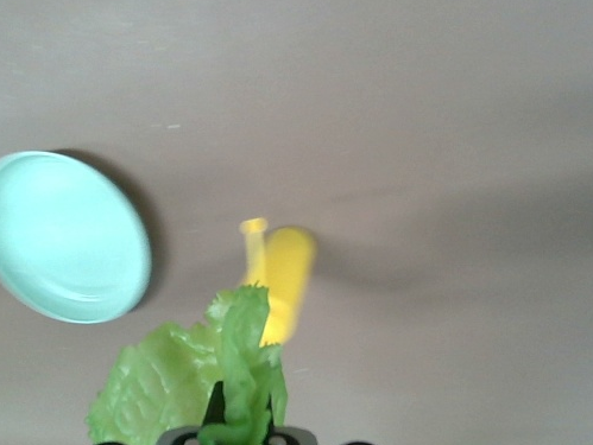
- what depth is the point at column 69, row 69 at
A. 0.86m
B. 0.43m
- B. 0.43m
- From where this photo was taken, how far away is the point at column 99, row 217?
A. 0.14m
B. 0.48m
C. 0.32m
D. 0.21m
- B. 0.48m
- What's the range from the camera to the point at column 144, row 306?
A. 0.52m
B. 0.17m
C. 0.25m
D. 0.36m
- A. 0.52m
